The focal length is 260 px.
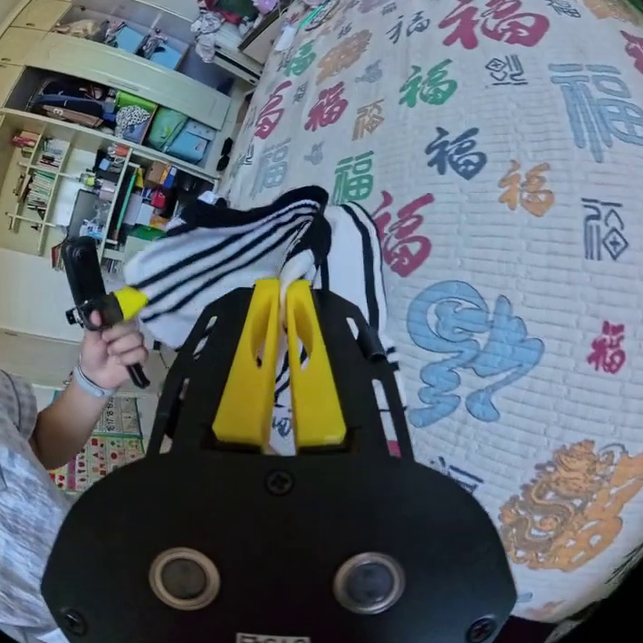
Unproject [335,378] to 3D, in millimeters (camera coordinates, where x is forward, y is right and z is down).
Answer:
(77, 4, 17)

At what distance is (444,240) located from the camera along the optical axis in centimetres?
27.6

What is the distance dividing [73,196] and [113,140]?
36.38 inches

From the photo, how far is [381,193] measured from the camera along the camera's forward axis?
0.339m

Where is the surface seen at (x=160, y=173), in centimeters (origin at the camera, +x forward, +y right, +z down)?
(172.8, -141.9, -130.6)

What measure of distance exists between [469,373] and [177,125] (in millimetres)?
2754

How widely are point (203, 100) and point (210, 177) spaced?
81.9 centimetres

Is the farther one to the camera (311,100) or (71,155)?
(71,155)

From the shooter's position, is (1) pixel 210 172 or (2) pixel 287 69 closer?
(2) pixel 287 69

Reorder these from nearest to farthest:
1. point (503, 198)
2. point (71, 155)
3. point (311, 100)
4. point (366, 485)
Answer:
point (366, 485), point (503, 198), point (311, 100), point (71, 155)

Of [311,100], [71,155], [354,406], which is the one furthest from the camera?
[71,155]

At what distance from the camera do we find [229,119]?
1929mm

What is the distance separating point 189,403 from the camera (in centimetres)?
6.5

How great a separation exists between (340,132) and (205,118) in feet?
7.725

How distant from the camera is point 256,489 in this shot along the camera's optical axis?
0.155 feet

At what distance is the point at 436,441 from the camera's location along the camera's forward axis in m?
0.265

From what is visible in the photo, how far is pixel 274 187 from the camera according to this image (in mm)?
536

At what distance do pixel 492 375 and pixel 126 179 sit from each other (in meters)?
2.713

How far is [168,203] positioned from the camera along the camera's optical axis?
84.18 inches

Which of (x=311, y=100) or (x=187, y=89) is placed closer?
(x=311, y=100)

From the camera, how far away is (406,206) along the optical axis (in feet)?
1.020

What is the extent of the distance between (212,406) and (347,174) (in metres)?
0.429

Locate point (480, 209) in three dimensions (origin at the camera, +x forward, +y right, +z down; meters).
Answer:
(0.244, 0.185, -0.118)
